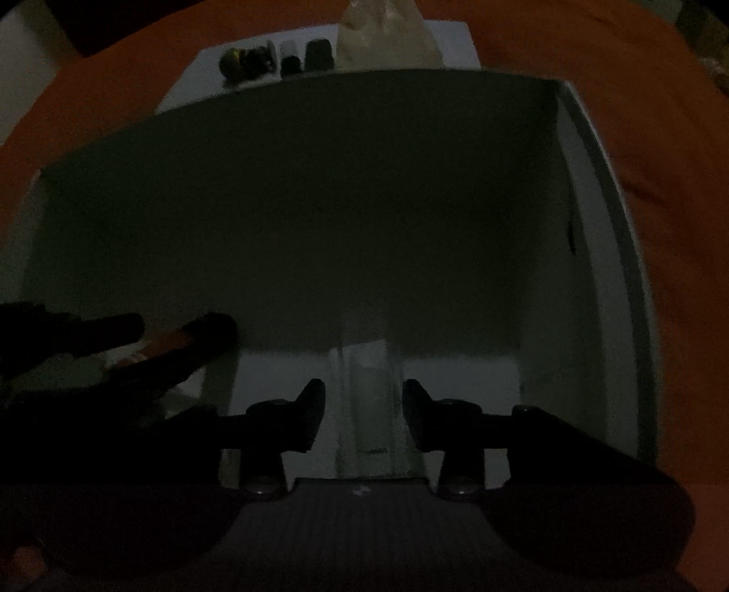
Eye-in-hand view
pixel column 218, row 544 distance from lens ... 3.9 centimetres
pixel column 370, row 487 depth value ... 5.9 centimetres
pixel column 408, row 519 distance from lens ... 4.9 centimetres
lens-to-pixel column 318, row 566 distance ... 3.8 centimetres
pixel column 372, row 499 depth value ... 5.5 centimetres
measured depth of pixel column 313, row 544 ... 4.2 centimetres
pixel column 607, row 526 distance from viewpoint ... 3.8 centimetres
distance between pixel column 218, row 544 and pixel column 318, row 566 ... 1.6 centimetres
